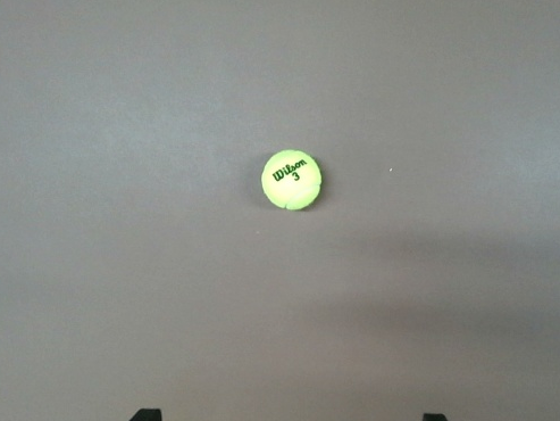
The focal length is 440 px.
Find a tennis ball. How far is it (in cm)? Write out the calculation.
Pixel: (290, 175)
Edge pixels: (261, 180), (320, 180)
Apparent size = 320 - 261 = 59 px
Real size ≈ 6.7 cm
Depth = focal length * real size / apparent size = 440 * 6.7 / 59 = 50.0 cm
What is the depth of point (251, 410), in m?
0.603
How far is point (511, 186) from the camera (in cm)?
55.2
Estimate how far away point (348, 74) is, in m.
0.526
